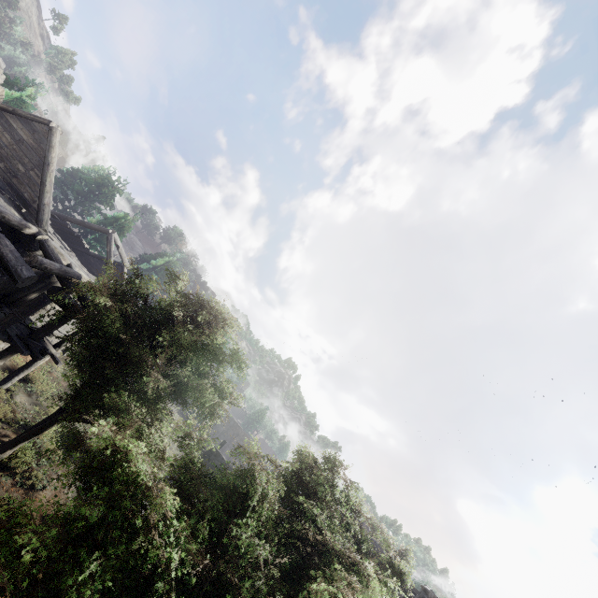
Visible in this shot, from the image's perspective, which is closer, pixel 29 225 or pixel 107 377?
pixel 107 377

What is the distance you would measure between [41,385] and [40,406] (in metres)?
1.59

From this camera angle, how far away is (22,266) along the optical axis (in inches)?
372

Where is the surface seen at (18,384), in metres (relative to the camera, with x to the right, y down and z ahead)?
(-13.68, 4.17, 14.57)

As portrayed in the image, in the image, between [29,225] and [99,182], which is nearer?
[29,225]

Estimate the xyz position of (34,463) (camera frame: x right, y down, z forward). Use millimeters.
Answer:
(-10230, 6369, 11547)

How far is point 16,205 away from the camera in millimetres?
11523

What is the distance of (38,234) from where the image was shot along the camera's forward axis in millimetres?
11836

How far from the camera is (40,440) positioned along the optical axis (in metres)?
12.7

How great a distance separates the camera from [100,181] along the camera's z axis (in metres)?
36.2

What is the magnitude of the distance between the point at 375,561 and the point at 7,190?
19461 mm

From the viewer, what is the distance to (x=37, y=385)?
15.5 m

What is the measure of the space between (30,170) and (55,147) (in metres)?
1.58

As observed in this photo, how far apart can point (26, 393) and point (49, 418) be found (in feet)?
17.1

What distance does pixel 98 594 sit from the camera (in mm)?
3303

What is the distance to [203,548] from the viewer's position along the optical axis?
498 cm

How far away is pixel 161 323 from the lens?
1163cm

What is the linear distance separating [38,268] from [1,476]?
728cm

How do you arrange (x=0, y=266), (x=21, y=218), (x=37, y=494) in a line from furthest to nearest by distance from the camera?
(x=21, y=218)
(x=37, y=494)
(x=0, y=266)

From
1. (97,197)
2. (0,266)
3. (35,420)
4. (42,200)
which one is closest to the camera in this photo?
(0,266)

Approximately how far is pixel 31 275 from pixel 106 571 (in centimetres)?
953

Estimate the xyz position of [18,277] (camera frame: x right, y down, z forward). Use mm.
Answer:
(-8694, -680, 9258)
